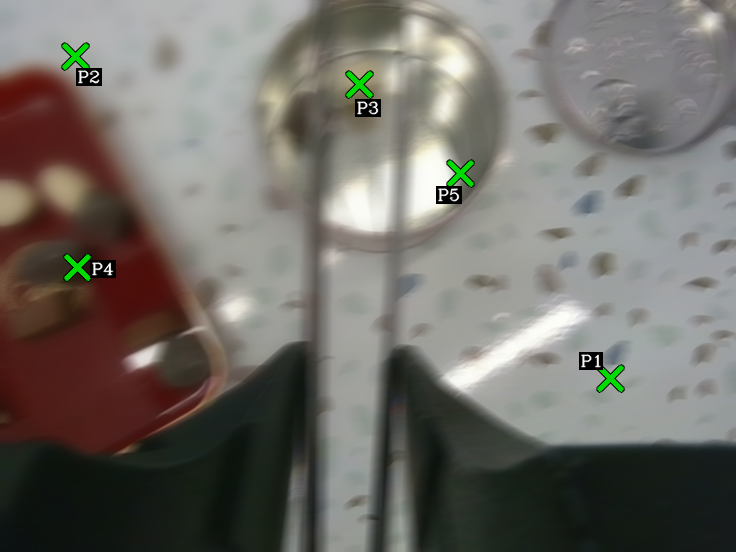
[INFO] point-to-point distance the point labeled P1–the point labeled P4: 35.0 centimeters
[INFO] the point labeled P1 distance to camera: 29.6 centimeters
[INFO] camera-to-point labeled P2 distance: 29.6 centimeters
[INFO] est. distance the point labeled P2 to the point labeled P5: 26.8 centimeters
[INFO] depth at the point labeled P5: 29.8 centimeters
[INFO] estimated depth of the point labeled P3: 28.6 centimeters
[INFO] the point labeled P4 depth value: 27.7 centimeters
